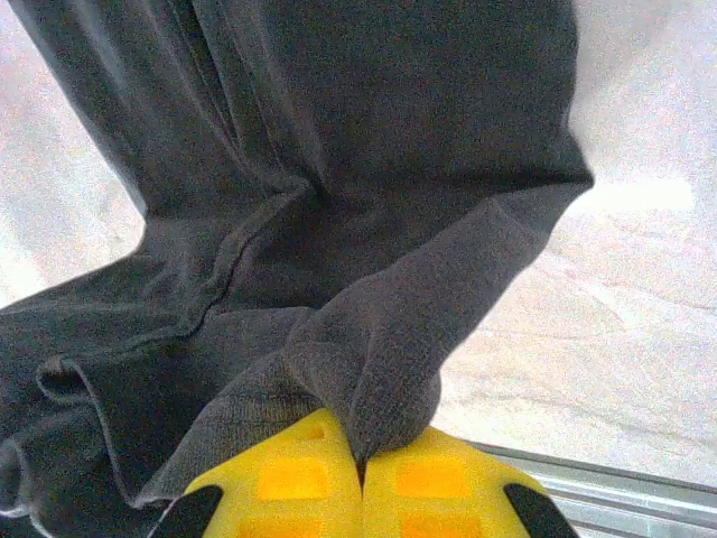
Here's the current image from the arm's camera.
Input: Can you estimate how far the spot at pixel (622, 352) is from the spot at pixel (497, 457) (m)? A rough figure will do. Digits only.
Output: 0.11
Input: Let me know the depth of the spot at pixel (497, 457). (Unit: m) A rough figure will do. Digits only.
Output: 0.27
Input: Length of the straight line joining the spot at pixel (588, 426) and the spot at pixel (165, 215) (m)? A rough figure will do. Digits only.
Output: 0.25
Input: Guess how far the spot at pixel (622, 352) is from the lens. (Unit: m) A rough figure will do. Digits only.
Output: 0.19
